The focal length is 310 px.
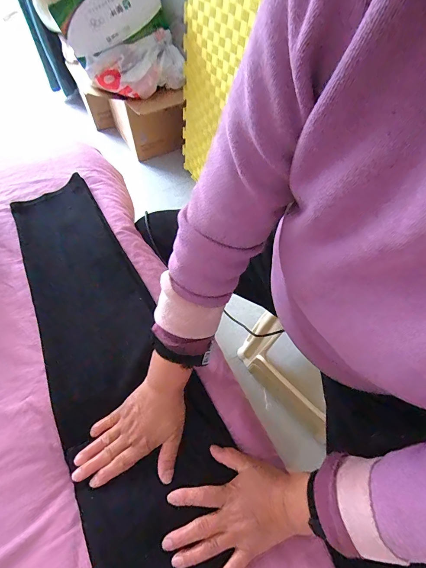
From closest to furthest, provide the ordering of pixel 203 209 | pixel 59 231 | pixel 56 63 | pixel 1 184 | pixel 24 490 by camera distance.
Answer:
pixel 203 209 < pixel 24 490 < pixel 59 231 < pixel 1 184 < pixel 56 63

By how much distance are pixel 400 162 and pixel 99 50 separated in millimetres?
1292

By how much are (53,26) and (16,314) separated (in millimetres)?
1722

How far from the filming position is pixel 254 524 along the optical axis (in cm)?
36.7

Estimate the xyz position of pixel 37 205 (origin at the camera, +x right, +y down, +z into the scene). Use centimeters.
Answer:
(-35.1, -15.6, 61.0)

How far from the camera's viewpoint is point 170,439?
1.324ft

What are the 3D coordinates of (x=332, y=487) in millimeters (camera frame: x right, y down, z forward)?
(124, 211, 317)

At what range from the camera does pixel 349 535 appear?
0.967 feet

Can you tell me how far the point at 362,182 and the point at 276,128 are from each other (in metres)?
0.073

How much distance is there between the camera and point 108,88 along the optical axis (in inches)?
45.14

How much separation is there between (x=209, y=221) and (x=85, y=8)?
1098 mm

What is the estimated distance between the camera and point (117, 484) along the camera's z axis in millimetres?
418

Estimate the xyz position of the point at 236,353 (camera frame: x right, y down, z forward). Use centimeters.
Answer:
(7.6, 22.9, 100.0)

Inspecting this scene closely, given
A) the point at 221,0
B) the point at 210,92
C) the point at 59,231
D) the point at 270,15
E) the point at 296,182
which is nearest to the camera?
the point at 270,15

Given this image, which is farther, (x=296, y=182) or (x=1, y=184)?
(x=1, y=184)

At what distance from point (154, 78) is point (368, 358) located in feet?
4.194

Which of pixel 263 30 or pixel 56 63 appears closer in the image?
pixel 263 30

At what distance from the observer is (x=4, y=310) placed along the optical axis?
1.667ft

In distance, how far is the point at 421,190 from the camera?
0.537 ft

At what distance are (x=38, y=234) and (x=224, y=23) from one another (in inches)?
31.17

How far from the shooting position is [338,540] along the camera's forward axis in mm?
303

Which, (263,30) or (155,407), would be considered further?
(155,407)

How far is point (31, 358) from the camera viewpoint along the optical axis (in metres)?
0.470
